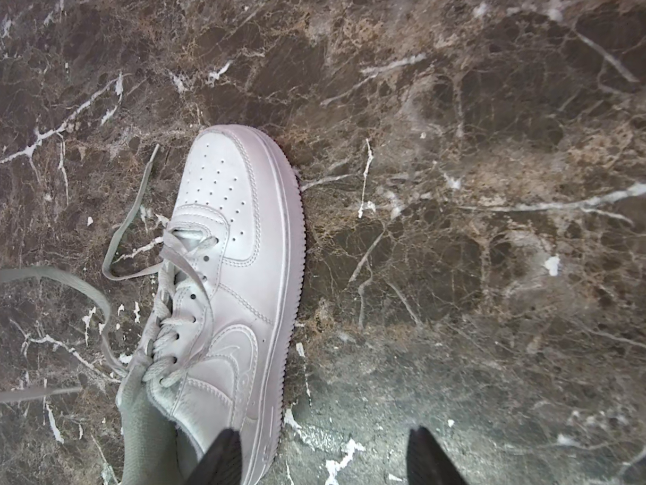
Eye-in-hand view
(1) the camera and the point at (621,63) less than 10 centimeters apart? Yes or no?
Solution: no
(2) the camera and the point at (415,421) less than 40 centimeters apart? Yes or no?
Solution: yes
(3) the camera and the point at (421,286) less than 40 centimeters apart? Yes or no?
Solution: yes
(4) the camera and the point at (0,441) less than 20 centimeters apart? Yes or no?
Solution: no
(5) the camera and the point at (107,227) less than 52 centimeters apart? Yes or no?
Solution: yes
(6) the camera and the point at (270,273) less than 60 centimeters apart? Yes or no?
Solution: yes
